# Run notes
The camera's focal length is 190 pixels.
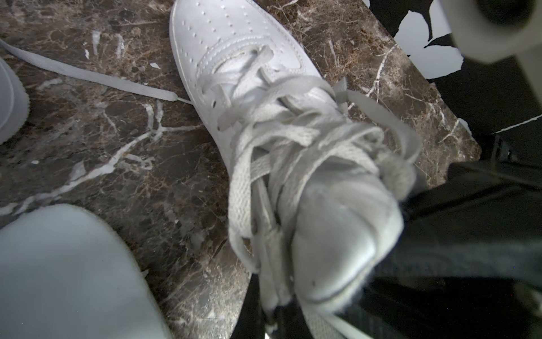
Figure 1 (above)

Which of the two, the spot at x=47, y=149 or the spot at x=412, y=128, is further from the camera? the spot at x=412, y=128
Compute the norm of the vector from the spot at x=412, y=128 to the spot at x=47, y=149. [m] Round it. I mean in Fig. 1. around 0.41 meters
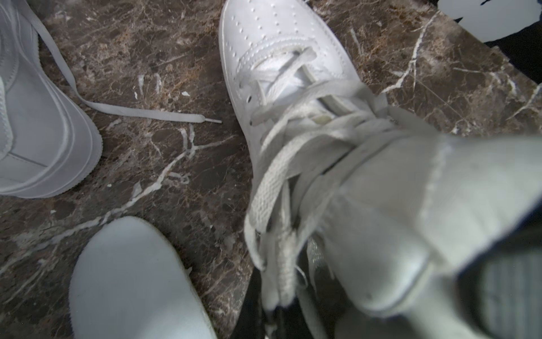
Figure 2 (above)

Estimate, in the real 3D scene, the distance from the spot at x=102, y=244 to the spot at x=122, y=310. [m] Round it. around 0.05 meters
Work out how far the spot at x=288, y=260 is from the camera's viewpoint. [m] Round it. around 0.06 meters
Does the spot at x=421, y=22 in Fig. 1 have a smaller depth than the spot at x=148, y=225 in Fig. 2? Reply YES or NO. NO
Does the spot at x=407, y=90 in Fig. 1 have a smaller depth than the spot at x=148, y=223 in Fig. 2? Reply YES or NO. NO
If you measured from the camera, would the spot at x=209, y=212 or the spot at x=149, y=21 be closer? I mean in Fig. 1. the spot at x=209, y=212
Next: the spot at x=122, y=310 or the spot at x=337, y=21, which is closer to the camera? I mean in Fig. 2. the spot at x=122, y=310
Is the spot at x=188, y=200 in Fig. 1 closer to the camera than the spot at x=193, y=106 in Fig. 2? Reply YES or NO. YES
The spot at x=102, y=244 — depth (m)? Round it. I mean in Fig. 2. around 0.15 meters
